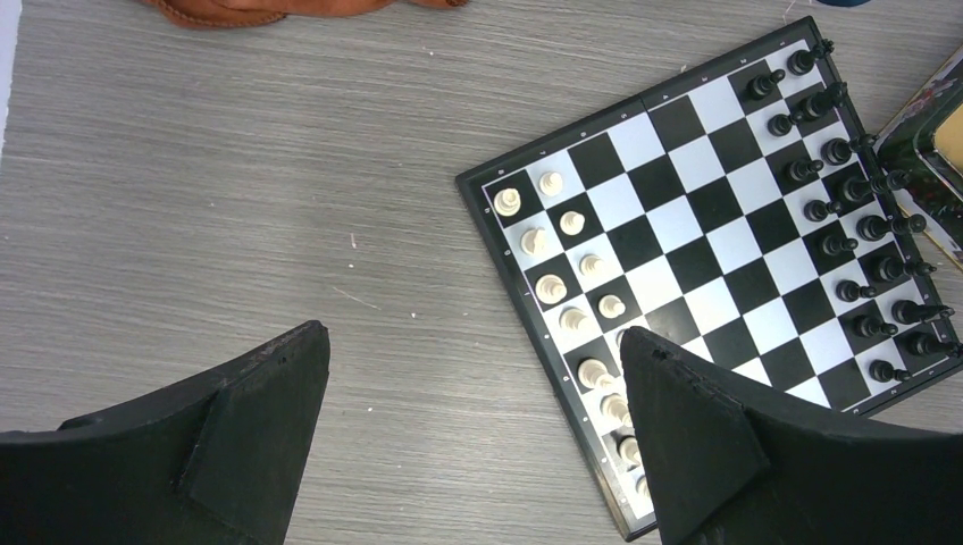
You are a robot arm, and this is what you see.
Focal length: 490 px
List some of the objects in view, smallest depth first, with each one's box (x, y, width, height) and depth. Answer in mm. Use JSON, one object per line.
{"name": "white chess piece", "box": [494, 188, 27, 29], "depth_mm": 315}
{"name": "white chess piece", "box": [520, 228, 27, 27], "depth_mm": 317}
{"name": "white chess piece", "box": [577, 359, 39, 30], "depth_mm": 318}
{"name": "white chess piece", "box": [560, 211, 25, 25], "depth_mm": 323}
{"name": "white chess piece", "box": [598, 295, 29, 24], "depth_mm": 323}
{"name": "white chess piece", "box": [538, 171, 25, 25], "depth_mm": 327}
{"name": "white chess piece", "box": [535, 275, 32, 29], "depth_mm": 328}
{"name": "black chess piece", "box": [786, 158, 38, 24], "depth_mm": 338}
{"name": "black chess piece", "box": [787, 40, 48, 36], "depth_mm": 339}
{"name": "black chess piece", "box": [747, 69, 39, 31], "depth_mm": 339}
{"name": "black chess piece", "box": [836, 280, 42, 22], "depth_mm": 340}
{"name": "black chess piece", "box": [856, 215, 71, 27], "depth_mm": 341}
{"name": "black chess piece", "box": [853, 315, 45, 23], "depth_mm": 341}
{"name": "black chess piece", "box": [803, 200, 40, 23], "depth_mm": 342}
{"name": "black chess piece", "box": [869, 360, 43, 23], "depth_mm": 342}
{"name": "black and white chessboard", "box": [457, 18, 501, 522], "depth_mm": 342}
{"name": "black chess piece", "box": [891, 300, 64, 25], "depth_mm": 342}
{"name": "black chess piece", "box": [820, 235, 39, 22], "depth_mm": 343}

